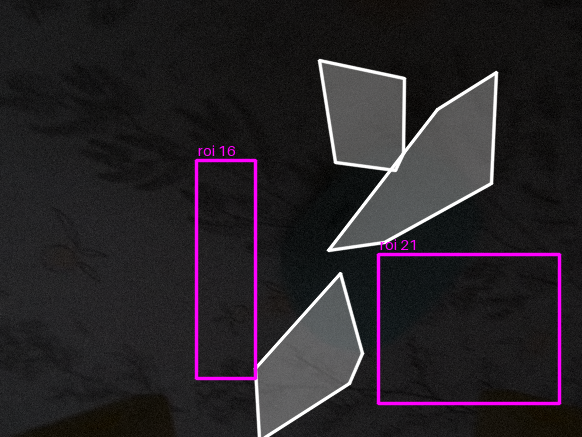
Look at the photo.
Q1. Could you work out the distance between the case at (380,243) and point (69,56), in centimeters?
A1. 8.9

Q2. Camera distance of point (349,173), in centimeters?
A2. 14.8

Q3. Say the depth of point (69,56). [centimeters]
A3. 13.2

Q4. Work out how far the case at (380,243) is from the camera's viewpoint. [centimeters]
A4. 13.8

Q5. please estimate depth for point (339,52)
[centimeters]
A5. 14.6

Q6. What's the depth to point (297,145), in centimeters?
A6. 15.1

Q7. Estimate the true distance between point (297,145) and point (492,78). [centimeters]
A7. 6.2

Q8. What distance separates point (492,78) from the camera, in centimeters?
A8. 15.8

